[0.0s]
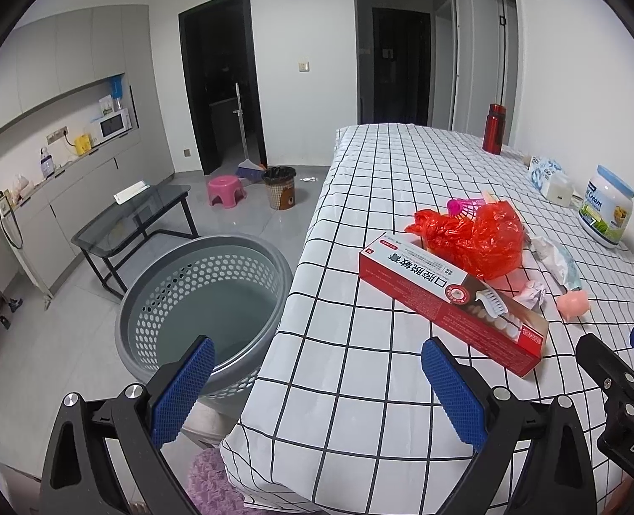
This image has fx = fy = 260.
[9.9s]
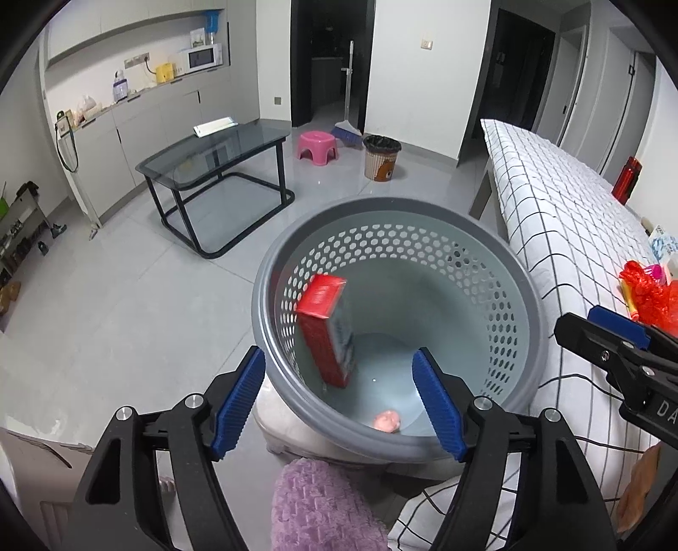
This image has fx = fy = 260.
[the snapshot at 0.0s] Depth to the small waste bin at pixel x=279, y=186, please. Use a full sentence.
The z-distance from the camera to the small waste bin at pixel x=279, y=186 is 179.3 cm.
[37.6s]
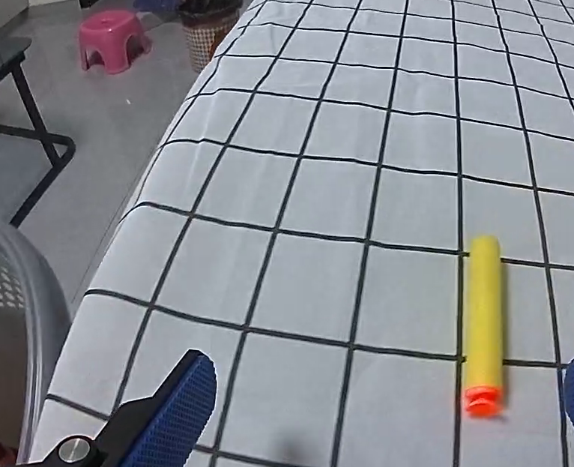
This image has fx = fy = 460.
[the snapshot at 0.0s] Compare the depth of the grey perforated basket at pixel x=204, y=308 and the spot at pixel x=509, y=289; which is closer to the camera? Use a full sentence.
Of the two, the grey perforated basket at pixel x=204, y=308 and the spot at pixel x=509, y=289, the one nearest the camera is the spot at pixel x=509, y=289.
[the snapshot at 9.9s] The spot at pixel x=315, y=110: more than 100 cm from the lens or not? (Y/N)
Y
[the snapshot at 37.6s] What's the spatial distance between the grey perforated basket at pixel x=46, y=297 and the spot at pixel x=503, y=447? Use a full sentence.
Measured in 3D, the distance from the grey perforated basket at pixel x=46, y=297 to the spot at pixel x=503, y=447 is 21.5 cm.
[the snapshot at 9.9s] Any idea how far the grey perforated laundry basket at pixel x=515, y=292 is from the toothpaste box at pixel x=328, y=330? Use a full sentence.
The grey perforated laundry basket at pixel x=515, y=292 and the toothpaste box at pixel x=328, y=330 are 19.9 cm apart.
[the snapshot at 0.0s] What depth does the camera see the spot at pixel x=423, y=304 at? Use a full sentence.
The estimated depth of the spot at pixel x=423, y=304 from the camera is 22.8 cm.
